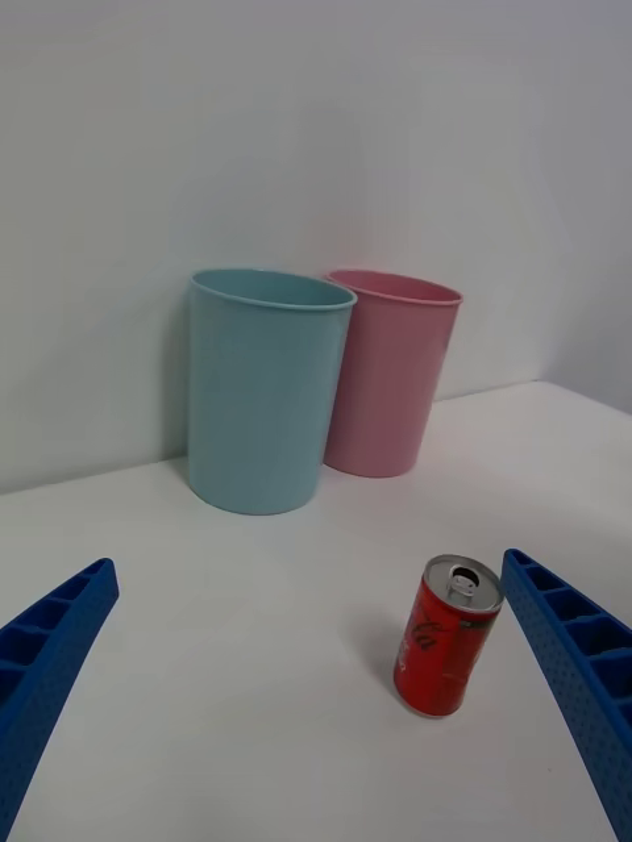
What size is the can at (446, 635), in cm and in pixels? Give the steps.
Real size ≈ 11.0 cm
Edges: (421, 713), (472, 560)
Size in the image = √((472 − 421)² + (713 − 560)²) = 161 px
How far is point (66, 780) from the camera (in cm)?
28.8
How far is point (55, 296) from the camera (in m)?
0.470
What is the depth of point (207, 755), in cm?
30.9
